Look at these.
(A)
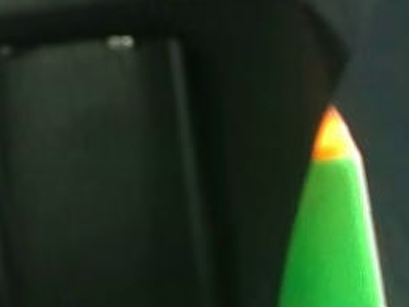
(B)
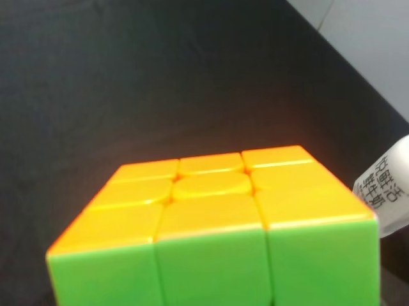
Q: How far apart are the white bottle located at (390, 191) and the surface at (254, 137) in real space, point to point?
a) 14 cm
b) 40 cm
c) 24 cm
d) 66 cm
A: a
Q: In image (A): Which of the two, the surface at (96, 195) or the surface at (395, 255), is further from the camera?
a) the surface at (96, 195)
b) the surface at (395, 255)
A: b
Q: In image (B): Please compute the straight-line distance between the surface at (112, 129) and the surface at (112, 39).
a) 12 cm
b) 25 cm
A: a
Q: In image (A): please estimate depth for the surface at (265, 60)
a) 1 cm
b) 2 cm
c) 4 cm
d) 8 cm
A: d
